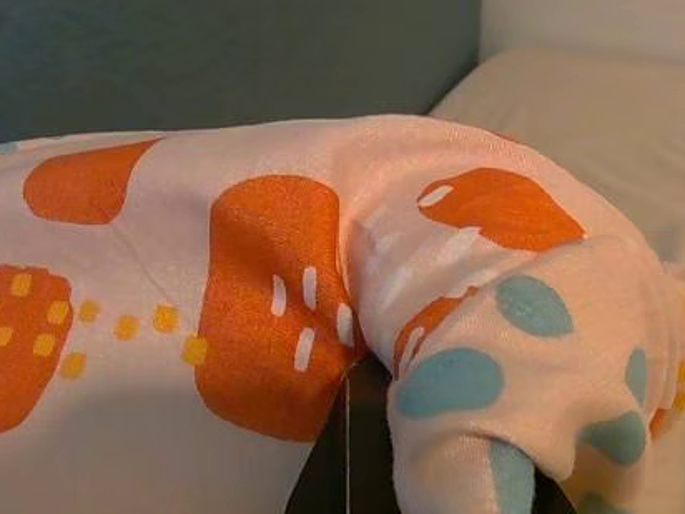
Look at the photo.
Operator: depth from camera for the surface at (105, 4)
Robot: 38.6 centimeters
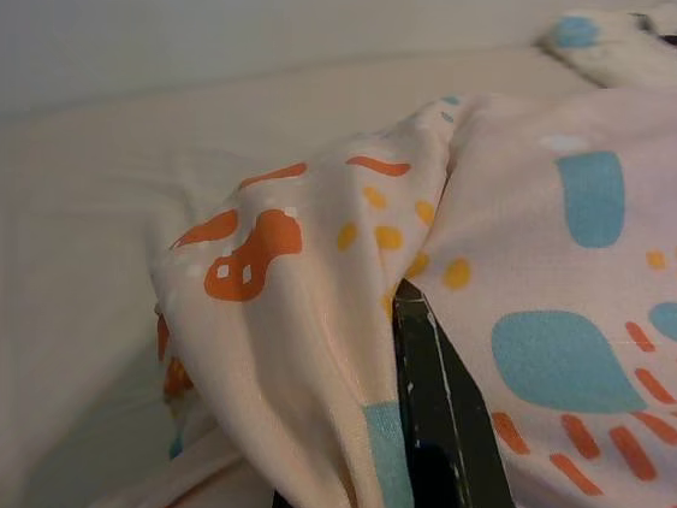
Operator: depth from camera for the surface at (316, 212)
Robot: 11.1 centimeters
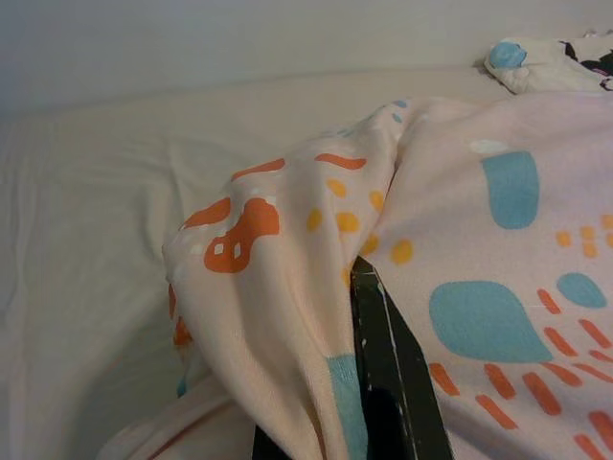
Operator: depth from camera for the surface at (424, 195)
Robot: 12.9 centimeters
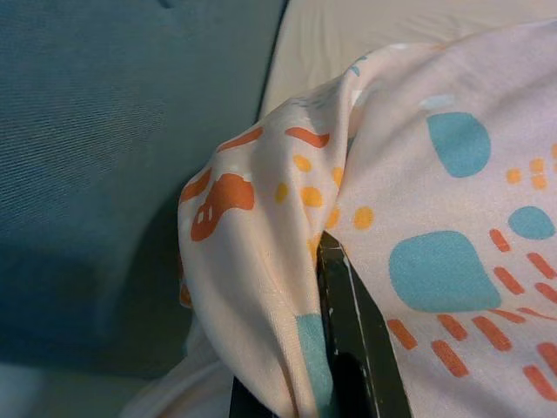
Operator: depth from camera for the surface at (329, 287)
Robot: 7.9 centimeters
